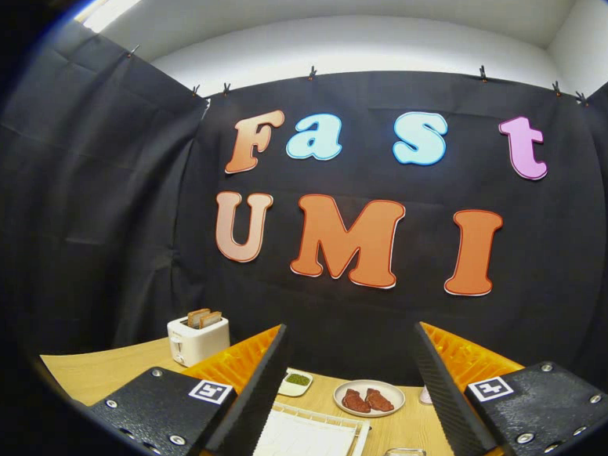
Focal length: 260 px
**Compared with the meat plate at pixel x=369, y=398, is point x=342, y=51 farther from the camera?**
Yes

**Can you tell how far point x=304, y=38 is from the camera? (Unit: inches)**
Approximately 44.4 inches

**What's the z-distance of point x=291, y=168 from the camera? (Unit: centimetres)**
Approximately 92.3 centimetres

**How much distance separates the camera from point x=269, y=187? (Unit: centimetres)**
Approximately 94.6 centimetres

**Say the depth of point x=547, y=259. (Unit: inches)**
Approximately 20.1 inches

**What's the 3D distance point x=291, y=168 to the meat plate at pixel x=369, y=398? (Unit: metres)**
Approximately 0.896 metres

